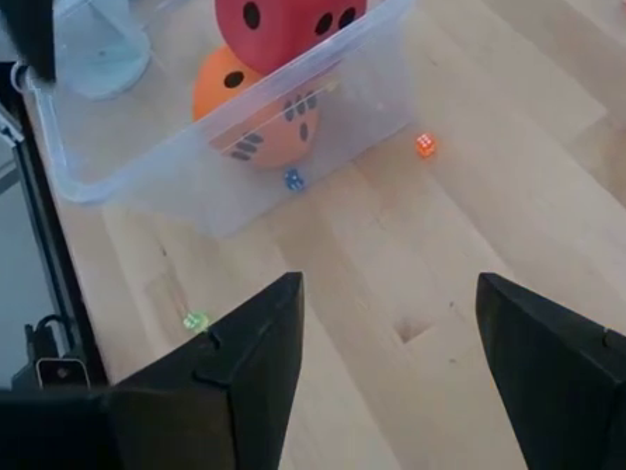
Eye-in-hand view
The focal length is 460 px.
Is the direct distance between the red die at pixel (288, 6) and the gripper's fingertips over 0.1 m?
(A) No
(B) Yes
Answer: B
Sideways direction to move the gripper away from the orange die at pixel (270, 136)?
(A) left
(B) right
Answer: B
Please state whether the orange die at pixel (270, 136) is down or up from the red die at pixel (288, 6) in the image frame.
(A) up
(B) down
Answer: B
